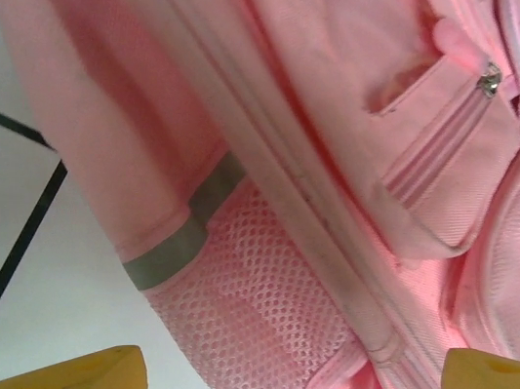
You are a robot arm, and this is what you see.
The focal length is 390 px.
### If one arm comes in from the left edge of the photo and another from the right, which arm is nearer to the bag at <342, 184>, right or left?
Right

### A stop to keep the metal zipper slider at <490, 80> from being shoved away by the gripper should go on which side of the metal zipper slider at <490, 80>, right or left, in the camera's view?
Right

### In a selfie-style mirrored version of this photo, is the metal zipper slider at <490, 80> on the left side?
Yes

